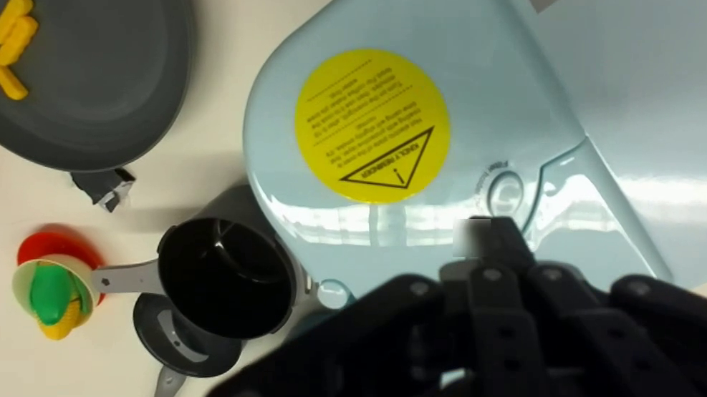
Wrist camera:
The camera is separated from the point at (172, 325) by 20 in.
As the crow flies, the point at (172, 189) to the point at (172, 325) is 5 in.
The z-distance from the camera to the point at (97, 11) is 17 in.
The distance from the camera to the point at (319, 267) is 10 in.
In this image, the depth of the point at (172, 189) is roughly 20 in.
